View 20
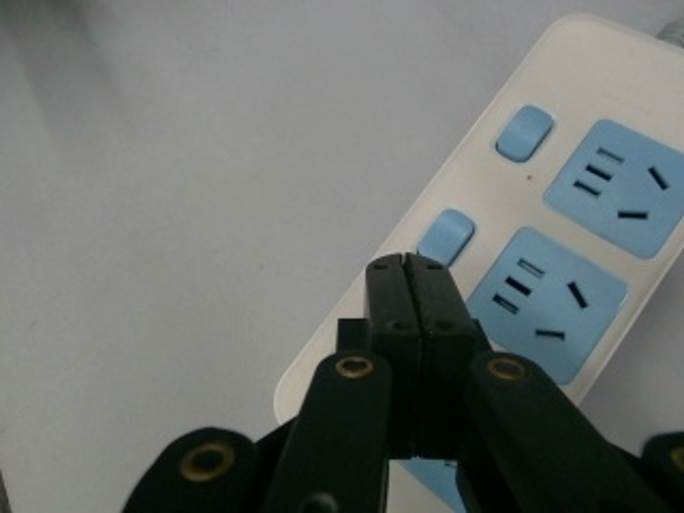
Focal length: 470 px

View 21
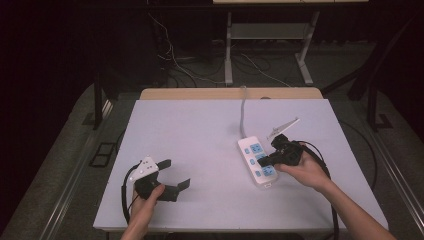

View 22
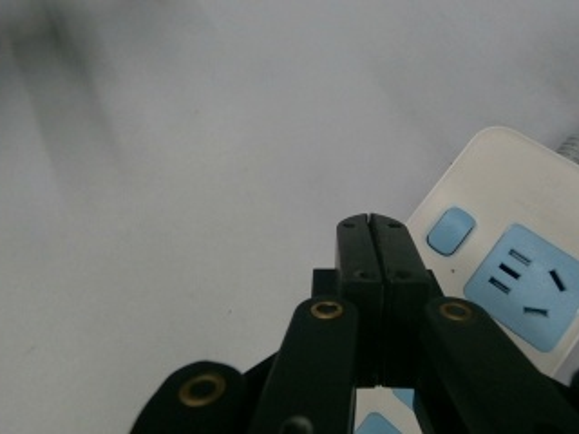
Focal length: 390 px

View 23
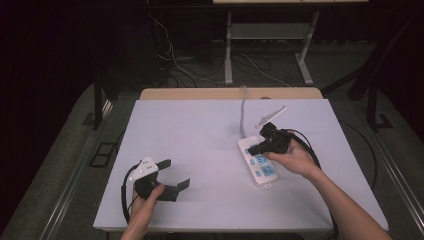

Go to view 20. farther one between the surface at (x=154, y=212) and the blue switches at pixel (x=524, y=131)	The surface at (x=154, y=212)
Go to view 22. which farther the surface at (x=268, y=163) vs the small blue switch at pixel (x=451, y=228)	The surface at (x=268, y=163)
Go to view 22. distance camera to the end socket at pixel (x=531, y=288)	12.8 centimetres
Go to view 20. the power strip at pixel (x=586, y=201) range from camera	13.2 centimetres
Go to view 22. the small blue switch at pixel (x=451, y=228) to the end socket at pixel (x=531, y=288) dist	3.4 centimetres
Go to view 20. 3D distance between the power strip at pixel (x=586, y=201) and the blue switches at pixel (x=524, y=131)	2.9 centimetres
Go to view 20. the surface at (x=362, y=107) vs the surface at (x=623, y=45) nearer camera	The surface at (x=623, y=45)
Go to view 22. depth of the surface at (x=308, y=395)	5.0 centimetres
